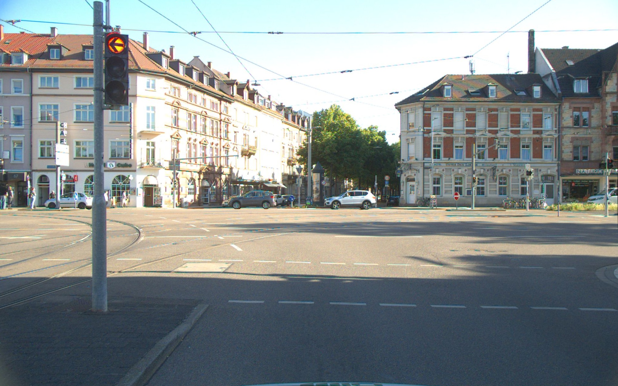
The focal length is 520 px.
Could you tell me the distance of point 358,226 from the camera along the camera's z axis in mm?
20713

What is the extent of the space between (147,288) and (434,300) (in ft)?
13.6

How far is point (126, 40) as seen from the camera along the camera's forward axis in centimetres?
616

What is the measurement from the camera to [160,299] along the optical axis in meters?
6.91

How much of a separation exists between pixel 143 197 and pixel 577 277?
53.4m

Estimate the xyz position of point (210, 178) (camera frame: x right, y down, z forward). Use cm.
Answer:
(-1396, -145, 6972)

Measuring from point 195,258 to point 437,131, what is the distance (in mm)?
49856

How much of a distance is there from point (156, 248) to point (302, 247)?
361 centimetres

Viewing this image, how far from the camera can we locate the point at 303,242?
1476 centimetres

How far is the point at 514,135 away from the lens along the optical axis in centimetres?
5807

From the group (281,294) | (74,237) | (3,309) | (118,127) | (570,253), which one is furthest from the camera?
(118,127)

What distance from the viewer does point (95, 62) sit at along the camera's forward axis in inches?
237

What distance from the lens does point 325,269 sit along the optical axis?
9.95 metres

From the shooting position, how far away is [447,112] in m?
57.9

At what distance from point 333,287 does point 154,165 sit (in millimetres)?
52840

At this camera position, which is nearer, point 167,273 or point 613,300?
point 613,300

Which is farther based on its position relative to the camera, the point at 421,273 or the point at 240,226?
the point at 240,226

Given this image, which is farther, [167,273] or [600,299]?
[167,273]

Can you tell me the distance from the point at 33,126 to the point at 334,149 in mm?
34916

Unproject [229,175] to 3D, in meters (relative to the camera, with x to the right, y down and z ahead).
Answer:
(-12.35, -2.03, 75.52)

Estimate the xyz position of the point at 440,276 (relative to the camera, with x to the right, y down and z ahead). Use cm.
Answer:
(228, 149, 938)

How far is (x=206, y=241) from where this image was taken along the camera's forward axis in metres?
14.5

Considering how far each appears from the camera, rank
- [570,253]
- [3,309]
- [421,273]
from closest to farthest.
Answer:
[3,309], [421,273], [570,253]
